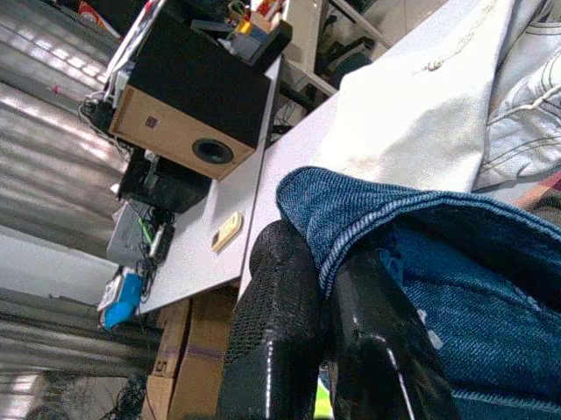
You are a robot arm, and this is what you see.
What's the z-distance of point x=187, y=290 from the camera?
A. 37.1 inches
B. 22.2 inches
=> A
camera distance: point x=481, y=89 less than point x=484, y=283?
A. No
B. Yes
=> A
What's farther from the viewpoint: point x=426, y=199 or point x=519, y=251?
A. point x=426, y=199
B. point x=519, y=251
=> B
